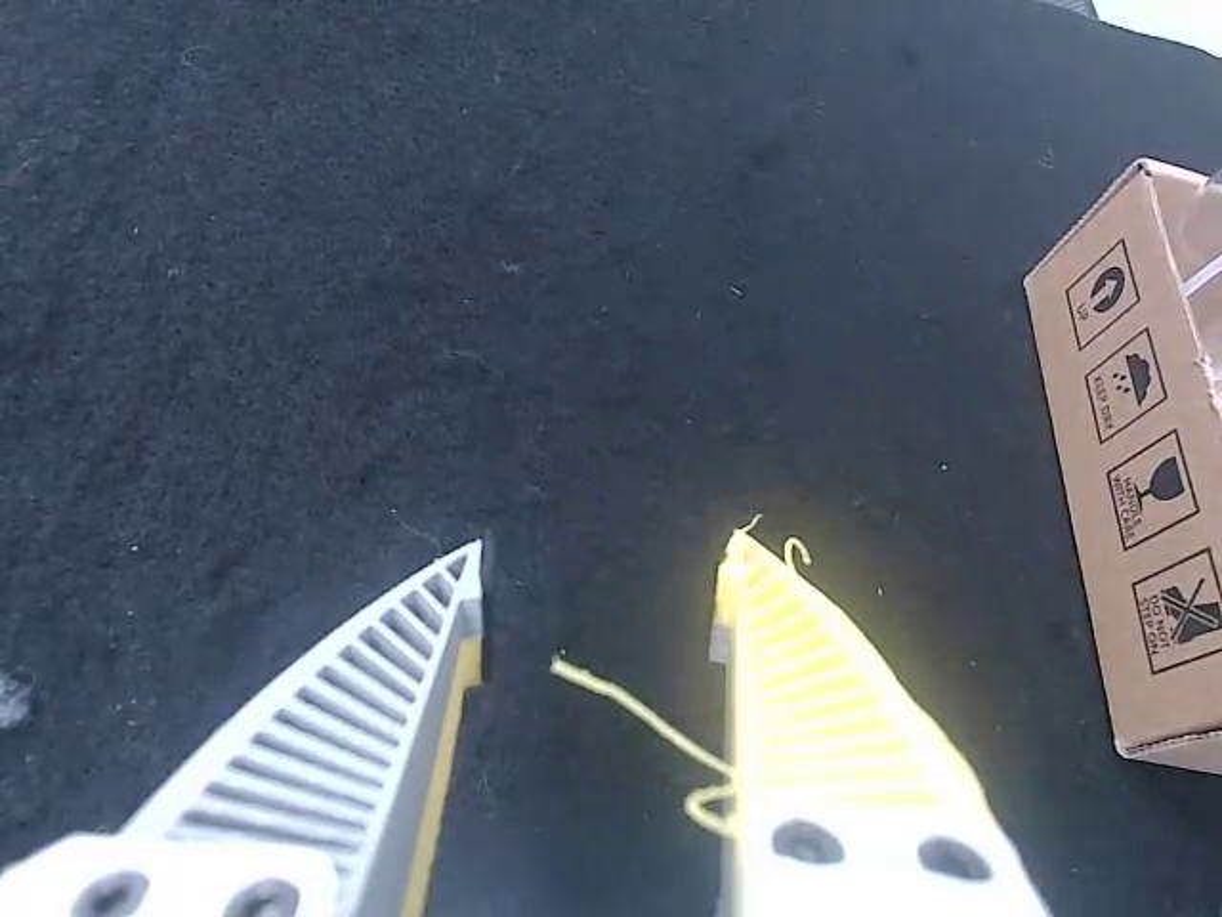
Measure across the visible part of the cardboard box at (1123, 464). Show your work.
Real size ≈ 15.7 cm
Edges: (1123, 174), (1123, 755)
Size in the image = 755 - 174 = 581 px
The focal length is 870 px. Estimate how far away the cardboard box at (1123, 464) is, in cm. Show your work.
Distance = focal length · real size / size in the image = 870 · 15.7 / 581 = 23.5 cm
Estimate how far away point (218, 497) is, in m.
0.192
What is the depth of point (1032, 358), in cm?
26.9
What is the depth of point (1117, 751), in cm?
20.8
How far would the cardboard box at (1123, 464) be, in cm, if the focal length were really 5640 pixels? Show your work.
Distance = focal length · real size / size in the image = 5640 · 15.7 / 581 = 152.4 cm
